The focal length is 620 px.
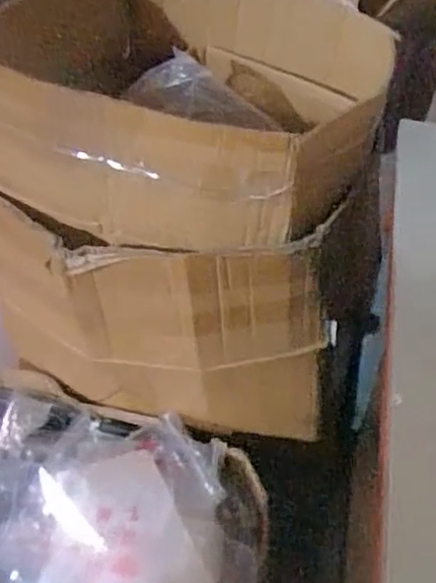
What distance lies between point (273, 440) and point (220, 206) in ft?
1.358

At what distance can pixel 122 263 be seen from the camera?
28.67 inches

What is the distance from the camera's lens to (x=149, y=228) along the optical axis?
0.732m

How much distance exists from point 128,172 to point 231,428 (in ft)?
1.426

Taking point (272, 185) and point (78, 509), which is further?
point (78, 509)

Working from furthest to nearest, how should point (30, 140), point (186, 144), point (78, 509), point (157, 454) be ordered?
point (157, 454)
point (78, 509)
point (30, 140)
point (186, 144)

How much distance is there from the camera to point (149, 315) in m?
0.779

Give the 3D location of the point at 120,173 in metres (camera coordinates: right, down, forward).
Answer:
(-0.105, -0.129, 0.693)

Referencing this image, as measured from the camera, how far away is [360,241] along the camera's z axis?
798 millimetres

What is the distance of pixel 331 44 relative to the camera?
35.13 inches

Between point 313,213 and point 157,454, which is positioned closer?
point 313,213

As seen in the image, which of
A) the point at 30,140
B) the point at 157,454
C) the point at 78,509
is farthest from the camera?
the point at 157,454

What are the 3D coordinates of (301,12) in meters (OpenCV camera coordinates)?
(0.120, -0.398, 0.887)

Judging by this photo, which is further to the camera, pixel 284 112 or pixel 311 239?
pixel 284 112

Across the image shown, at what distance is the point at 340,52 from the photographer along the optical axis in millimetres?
892

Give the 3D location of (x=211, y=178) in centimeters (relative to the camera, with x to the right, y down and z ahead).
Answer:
(-0.6, -11.8, 65.6)

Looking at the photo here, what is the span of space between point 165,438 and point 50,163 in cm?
41.8

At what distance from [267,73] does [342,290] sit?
35.6 cm

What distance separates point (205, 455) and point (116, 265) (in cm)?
32.4

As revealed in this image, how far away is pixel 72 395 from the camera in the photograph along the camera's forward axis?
0.984 metres

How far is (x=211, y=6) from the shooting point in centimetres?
93.5

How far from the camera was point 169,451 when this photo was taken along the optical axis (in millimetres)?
884

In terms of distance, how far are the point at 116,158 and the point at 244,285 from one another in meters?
0.203
